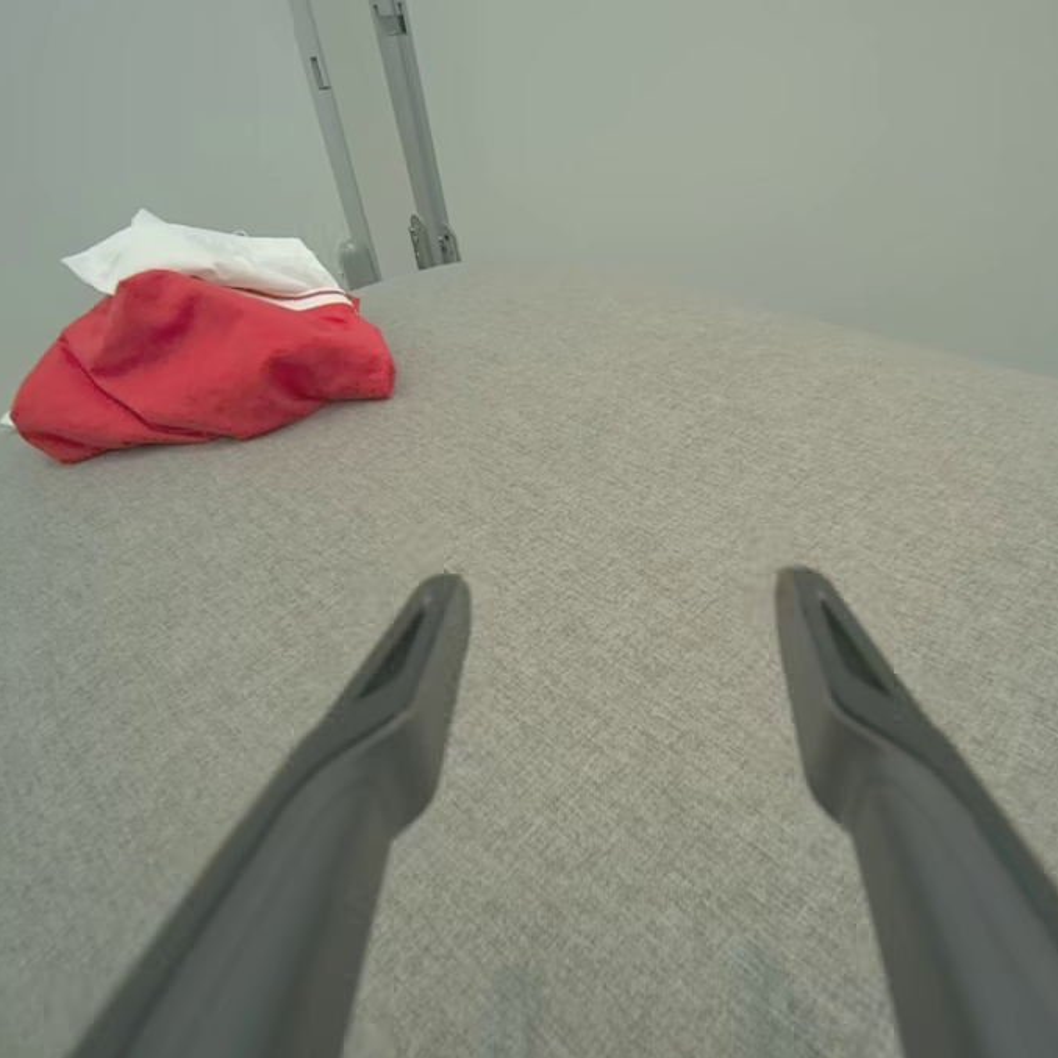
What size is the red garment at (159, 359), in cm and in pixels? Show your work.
Actual span ≈ 17.0 cm
Endpoints: (25, 378), (376, 330)
Apparent span = √((376 − 25)² + (378 − 330)²) = 354 px
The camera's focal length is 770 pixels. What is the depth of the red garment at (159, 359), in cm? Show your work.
Distance from the camera = focal length × actual span ÷ apparent span = 770 × 17.0 ÷ 354 = 37.0 cm
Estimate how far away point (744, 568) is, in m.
0.24
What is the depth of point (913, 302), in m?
0.67
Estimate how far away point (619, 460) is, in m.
0.30
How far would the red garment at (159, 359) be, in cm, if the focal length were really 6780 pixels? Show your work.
Distance from the camera = focal length × actual span ÷ apparent span = 6780 × 17.0 ÷ 354 = 325.6 cm
